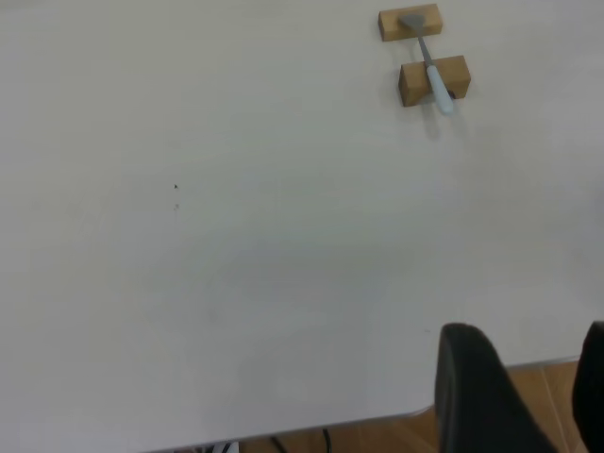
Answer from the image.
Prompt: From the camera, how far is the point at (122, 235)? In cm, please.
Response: 54.1

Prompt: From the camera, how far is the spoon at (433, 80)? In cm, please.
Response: 55.6

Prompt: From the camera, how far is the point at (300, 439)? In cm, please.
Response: 144.3

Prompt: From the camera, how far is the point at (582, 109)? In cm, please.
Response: 57.1

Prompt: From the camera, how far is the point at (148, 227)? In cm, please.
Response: 54.3

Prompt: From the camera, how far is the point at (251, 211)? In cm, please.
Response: 54.3

